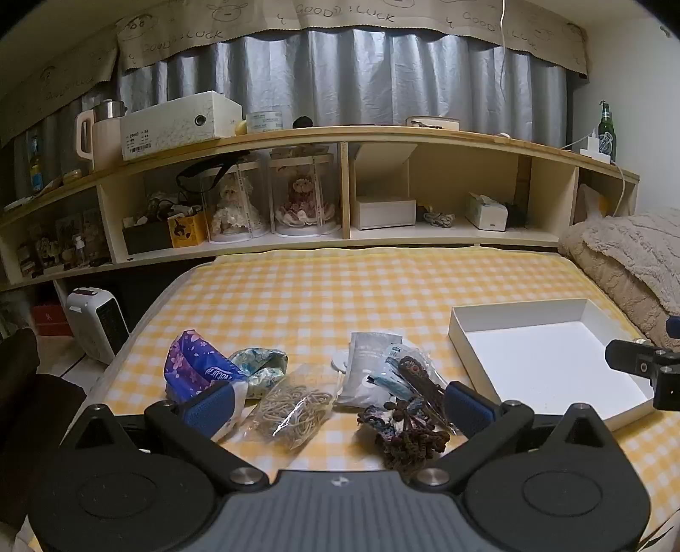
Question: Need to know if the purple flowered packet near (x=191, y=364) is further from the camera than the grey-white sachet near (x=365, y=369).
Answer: No.

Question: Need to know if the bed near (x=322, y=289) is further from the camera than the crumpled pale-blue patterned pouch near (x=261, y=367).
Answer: Yes.

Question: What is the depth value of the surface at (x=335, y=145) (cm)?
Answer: Roughly 75.3 centimeters.

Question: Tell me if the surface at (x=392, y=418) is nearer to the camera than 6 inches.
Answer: No.

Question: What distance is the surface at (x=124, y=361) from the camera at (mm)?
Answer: Roughly 416 millimeters.

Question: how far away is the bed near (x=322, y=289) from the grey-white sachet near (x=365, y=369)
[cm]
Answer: Roughly 25.2 centimeters.

